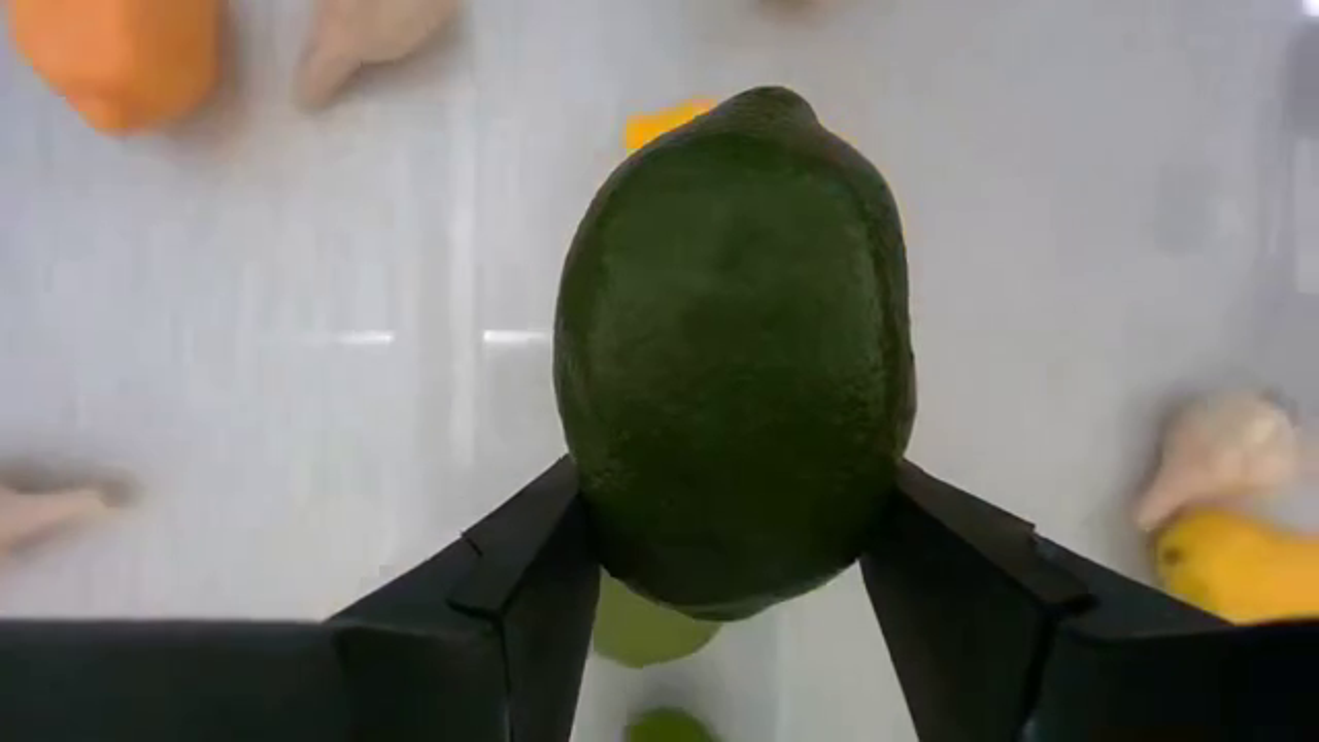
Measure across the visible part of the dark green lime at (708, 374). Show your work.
Actual size: about 4.7 cm
Edge pixels: (556, 398), (908, 343)
Apparent size = sqrt((908 - 556)^2 + (398 - 343)^2) = 356 px
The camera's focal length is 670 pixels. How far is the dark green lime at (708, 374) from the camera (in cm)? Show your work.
Depth = focal length * actual size / apparent size = 670 * 4.7 / 356 = 8.8 cm
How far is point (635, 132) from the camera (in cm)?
23.7
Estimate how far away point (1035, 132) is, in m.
0.276
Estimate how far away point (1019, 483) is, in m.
0.287
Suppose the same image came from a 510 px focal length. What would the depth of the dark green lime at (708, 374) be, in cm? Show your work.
Depth = focal length * actual size / apparent size = 510 * 4.7 / 356 = 6.7 cm
